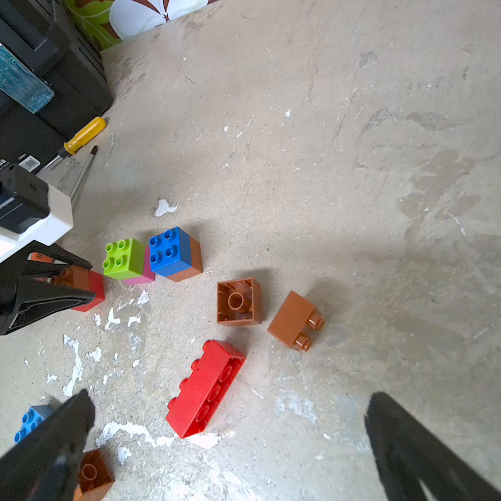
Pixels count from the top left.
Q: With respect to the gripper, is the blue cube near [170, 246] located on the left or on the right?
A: left
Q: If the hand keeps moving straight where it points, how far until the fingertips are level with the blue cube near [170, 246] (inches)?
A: 6.3 inches
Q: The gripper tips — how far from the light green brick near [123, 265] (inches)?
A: 7.8 inches
